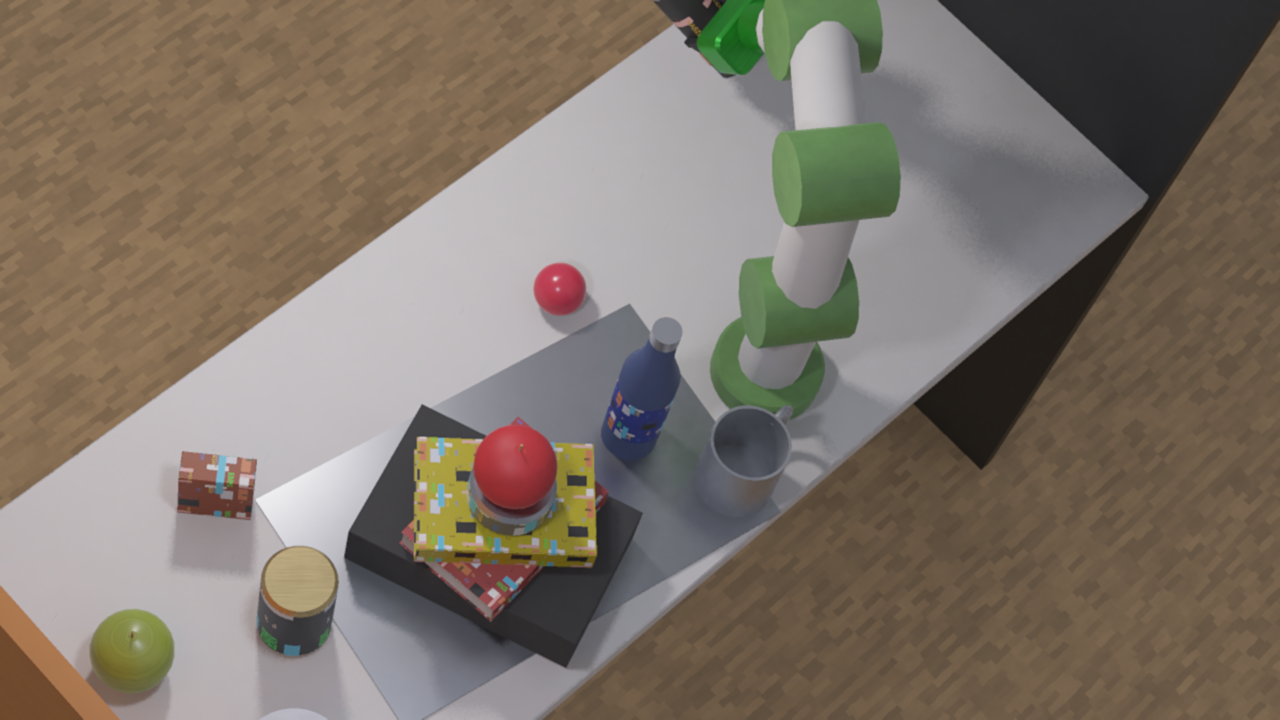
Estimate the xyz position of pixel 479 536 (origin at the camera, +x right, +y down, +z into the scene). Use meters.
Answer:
(-0.155, 0.170, 2.589)

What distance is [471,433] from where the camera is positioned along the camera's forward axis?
2702mm

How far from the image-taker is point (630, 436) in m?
2.745

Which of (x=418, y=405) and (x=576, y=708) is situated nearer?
(x=418, y=405)

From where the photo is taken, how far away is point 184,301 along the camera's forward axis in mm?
3604

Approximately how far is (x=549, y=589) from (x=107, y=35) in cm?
148.3

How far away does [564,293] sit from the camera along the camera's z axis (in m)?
2.816

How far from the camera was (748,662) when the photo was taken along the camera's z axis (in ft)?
11.473

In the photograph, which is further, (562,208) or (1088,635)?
(1088,635)

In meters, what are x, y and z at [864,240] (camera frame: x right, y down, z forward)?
(0.248, -0.132, 2.969)

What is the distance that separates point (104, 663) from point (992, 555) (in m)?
1.470

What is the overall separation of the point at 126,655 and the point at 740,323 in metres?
0.744

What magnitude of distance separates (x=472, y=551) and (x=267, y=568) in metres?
0.196

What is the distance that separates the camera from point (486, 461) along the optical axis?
2521mm

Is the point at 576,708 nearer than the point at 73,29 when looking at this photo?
Yes

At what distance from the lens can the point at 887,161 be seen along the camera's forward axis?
2528mm

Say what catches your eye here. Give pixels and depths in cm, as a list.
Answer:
- mug (743,459): 281.0 cm
- bottle (644,394): 266.7 cm

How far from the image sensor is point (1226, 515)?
146.38 inches
